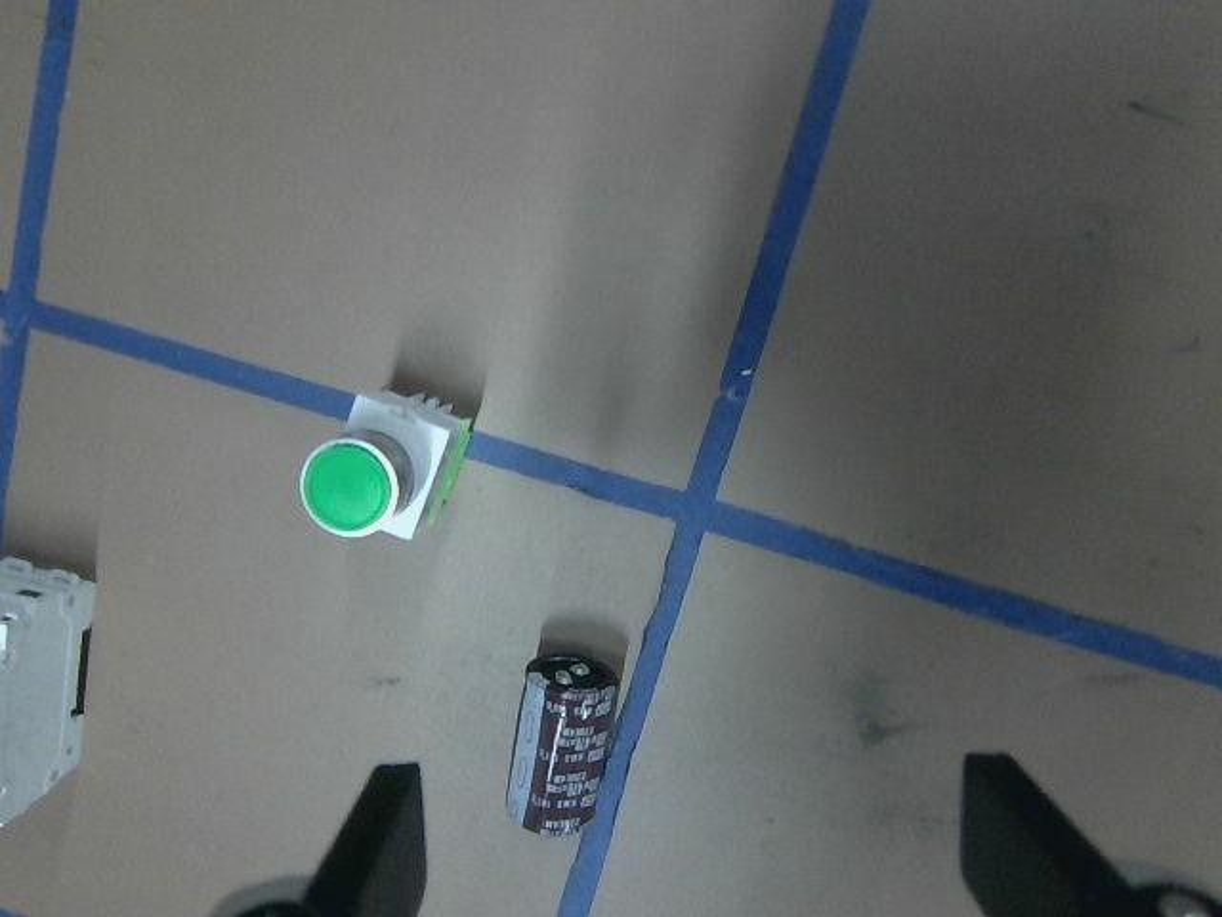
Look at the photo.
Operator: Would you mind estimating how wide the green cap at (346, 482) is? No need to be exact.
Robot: My estimate is 1 in.
